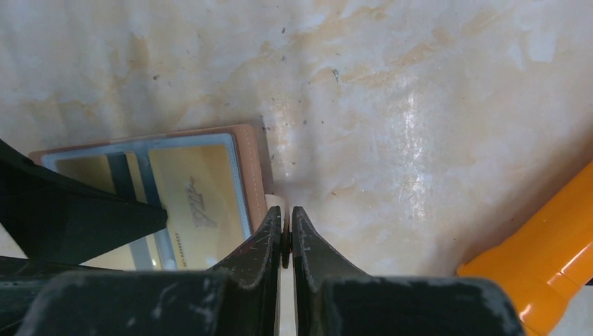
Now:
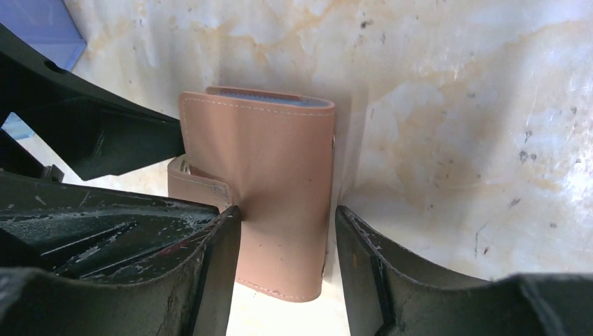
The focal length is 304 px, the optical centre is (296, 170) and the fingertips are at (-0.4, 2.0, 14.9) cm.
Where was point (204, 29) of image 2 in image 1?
[33, 103]
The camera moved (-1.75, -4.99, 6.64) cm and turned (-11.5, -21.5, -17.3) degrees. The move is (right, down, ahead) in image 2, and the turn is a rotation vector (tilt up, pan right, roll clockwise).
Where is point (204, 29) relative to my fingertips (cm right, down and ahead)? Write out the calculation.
Match in image 1: (33, 103)
Lens distortion: small
Without the rotation = (33, 103) rotated by (11.5, 21.5, 17.3) degrees = (210, 4)
Parallax in y = 4 - 29 = -25 px
Pixels from centre = 4 - 170 = -166 px
Depth = (focal length * move down - pixels from centre * move ahead) / parallax = (304 * (-4.99) - (-166) * 6.64) / (-25) = (-1516.96 - (-1102.24)) / (-25) = -414.72 / (-25) = 16.6 cm
Right of the camera = (x - centre x) * depth / focal length = (204 - 296) * 16.6 / 304 = -5.0 cm
Down from the camera = (y - centre y) * depth / focal length = (29 - 170) * 16.6 / 304 = -7.7 cm
From the fingertips = (right, down, depth) - fingertips = (-5.0, -7.7, 16.6) - (-0.4, 2.0, 14.9) = (-4.6, -9.7, 1.7) cm
Would the fingertips close on that exact spot? no
